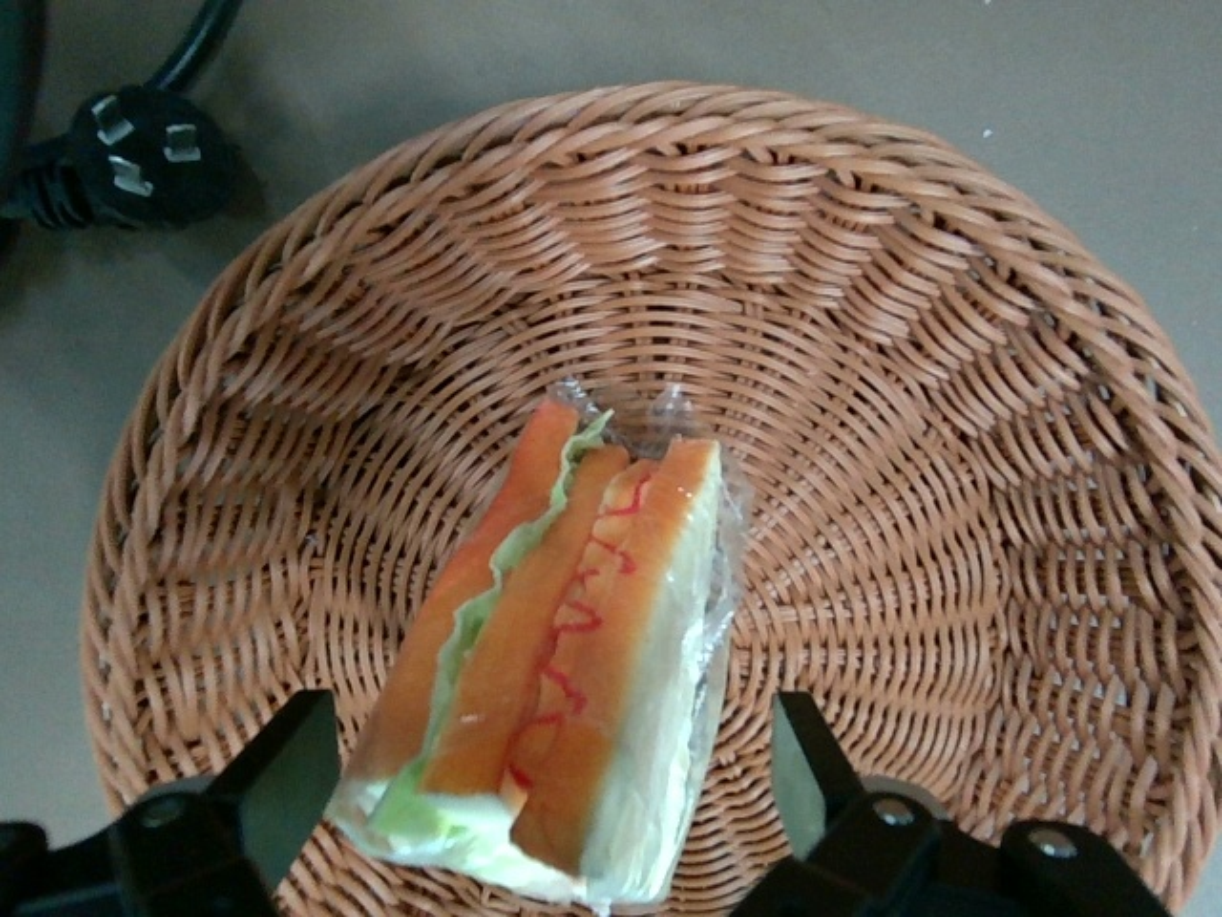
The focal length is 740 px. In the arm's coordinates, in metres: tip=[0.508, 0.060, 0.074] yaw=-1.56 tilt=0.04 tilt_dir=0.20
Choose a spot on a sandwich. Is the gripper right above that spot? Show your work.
Sandwich: at (554, 660)
Spot straight below the gripper: (561, 705)
Gap right in the picture ≈ 0.002 m
Gap up in the picture ≈ 0.024 m
Picture right, in the arm's axes = (cos(yaw), sin(yaw)) = (cos(-1.56), sin(-1.56)) = (0.011, -1.000)
Picture up, in the arm's axes = (-sin(yaw), cos(yaw)) = (1.000, 0.011)
Move = gap right * picture right + gap up * picture up = 0.002 * (0.011, -1.000) + 0.024 * (1.000, 0.011) = (0.024, -0.002) m
Goal = tip + move = (0.508, 0.060) + (0.024, -0.002) = (0.532, 0.058) m
Length of the move = sqrt(0.024^2 + (-0.002)^2) = 0.024 m
Lined up (within 0.02 m)? 0.024 >= 0.02, so no
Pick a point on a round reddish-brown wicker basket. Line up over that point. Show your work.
Round reddish-brown wicker basket: at (955, 383)
Spot straight below the gripper: (561, 705)
Gap right in the picture ≈ 0.107 m
Gap up in the picture ≈ 0.069 m
Picture right, in the arm's axes = (cos(yaw), sin(yaw)) = (cos(-1.56), sin(-1.56)) = (0.011, -1.000)
Picture up, in the arm's axes = (-sin(yaw), cos(yaw)) = (1.000, 0.011)
Move = gap right * picture right + gap up * picture up = 0.107 * (0.011, -1.000) + 0.069 * (1.000, 0.011) = (0.070, -0.106) m
Goal = tip + move = (0.508, 0.060) + (0.070, -0.106) = (0.578, -0.046) m
Length of the move = sqrt(0.070^2 + (-0.106)^2) = 0.127 m
Lined up already (within 0.02 m)? 0.127 >= 0.02, so no
